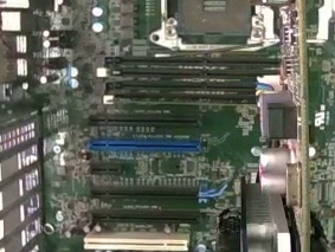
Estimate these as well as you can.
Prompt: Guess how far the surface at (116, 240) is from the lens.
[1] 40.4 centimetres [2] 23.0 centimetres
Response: 1

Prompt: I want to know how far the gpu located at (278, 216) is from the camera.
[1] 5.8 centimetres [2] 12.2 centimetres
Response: 2

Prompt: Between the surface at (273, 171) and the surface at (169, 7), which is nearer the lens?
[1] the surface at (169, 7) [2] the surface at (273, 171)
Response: 2

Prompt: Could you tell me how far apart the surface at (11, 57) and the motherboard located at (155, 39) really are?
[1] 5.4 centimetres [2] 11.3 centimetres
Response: 2

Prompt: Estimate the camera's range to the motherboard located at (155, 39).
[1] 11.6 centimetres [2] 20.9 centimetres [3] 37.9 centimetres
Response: 3

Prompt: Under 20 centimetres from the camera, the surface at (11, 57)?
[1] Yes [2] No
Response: 2

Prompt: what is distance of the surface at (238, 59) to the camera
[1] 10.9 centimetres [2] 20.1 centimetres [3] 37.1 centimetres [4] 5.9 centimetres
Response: 3

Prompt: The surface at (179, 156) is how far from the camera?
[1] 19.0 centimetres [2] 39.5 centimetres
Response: 2

